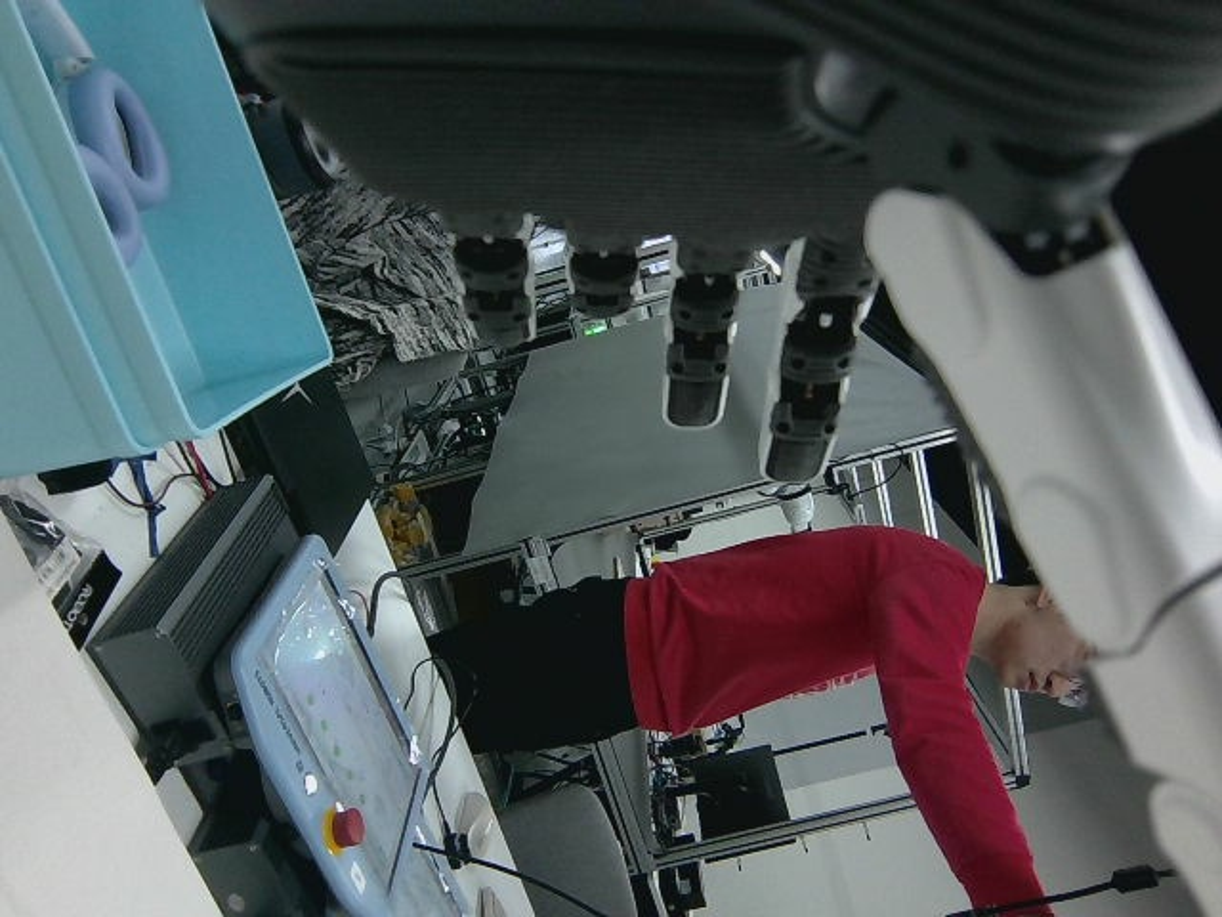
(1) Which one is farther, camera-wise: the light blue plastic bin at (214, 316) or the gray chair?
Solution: The gray chair.
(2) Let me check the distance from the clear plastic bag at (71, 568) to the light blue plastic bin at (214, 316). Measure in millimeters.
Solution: 206 mm.
